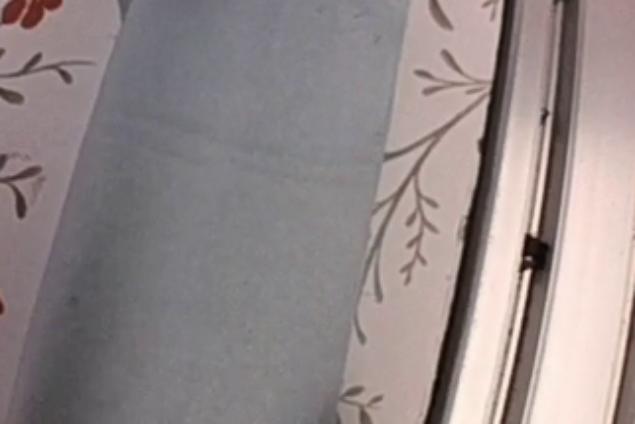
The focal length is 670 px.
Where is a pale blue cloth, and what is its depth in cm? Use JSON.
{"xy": [190, 338], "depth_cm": 14.0}
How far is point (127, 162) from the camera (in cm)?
15.2
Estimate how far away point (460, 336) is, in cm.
14.2
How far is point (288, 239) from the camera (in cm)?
14.8
